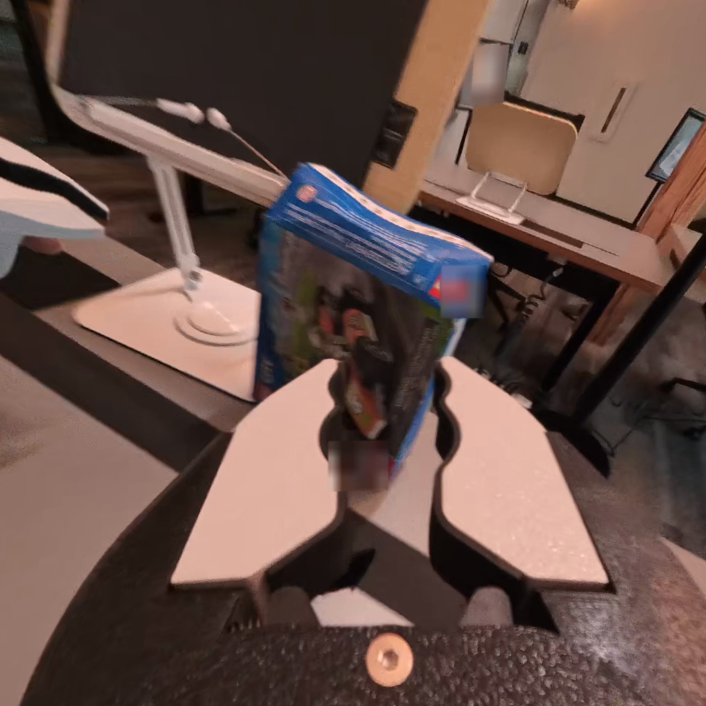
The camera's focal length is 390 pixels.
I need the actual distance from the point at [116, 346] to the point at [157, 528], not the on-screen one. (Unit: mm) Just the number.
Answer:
360
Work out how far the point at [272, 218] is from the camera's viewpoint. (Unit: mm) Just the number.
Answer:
257
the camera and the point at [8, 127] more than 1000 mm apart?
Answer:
yes
